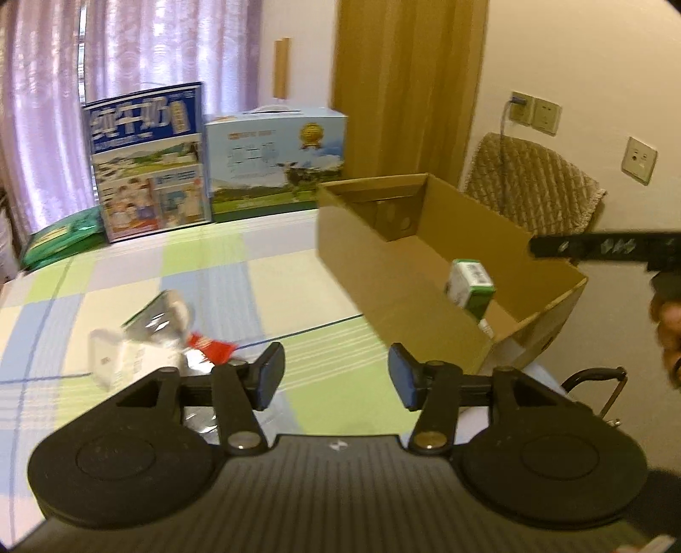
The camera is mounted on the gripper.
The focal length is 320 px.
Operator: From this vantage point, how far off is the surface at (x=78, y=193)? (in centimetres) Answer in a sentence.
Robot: Relative to the camera, the surface at (x=78, y=193) sits at a depth of 111.0 cm.
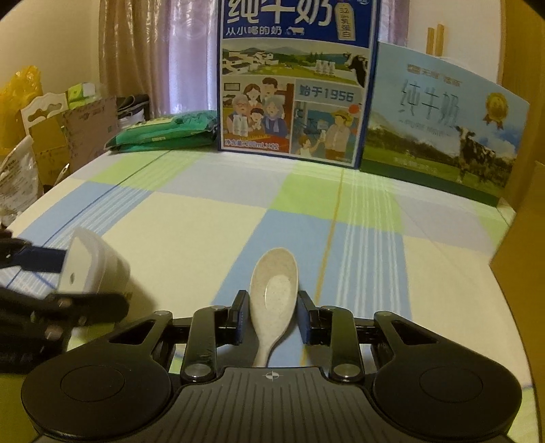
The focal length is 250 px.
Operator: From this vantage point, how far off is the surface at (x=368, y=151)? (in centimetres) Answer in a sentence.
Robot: Relative to the camera, the surface at (x=368, y=151) sits at a depth of 34.1 cm.
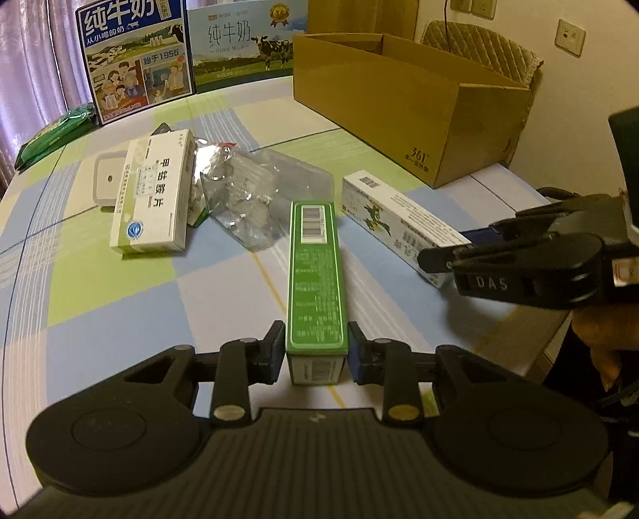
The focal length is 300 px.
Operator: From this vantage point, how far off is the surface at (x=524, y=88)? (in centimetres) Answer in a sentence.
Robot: Relative to the camera, the surface at (x=524, y=88) sits at a depth of 30.2 cm.
